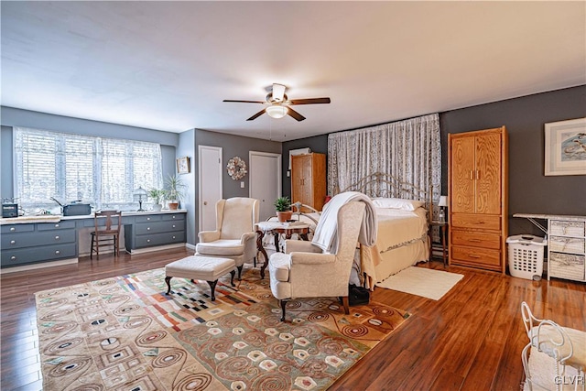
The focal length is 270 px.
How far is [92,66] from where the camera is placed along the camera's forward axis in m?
2.90

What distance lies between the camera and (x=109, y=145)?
218 inches

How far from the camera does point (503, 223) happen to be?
12.5ft

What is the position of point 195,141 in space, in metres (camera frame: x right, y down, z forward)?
(-2.10, -1.17, 5.82)

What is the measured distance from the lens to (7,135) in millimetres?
4480

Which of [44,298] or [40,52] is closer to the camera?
[40,52]

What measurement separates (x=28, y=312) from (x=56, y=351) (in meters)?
1.09

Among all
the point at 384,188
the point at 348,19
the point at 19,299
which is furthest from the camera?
the point at 384,188

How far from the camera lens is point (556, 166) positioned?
3730mm

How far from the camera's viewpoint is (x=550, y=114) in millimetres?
3766

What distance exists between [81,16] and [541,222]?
228 inches

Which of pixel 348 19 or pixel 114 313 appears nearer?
pixel 348 19

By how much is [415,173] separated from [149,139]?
5561 mm

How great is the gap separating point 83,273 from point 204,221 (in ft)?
7.61

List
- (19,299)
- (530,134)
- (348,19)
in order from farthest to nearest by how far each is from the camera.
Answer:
(530,134), (19,299), (348,19)

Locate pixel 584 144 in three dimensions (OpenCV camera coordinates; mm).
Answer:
(3823, -672, 3535)

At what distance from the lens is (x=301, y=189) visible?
6.55 metres

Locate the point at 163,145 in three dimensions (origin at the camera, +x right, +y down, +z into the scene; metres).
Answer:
(-3.02, -1.17, 6.28)

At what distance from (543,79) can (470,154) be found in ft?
3.86

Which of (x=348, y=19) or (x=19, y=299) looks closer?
(x=348, y=19)

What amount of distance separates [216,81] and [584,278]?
518cm

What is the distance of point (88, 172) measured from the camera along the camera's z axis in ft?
17.3

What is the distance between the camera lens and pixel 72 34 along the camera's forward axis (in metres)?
2.30
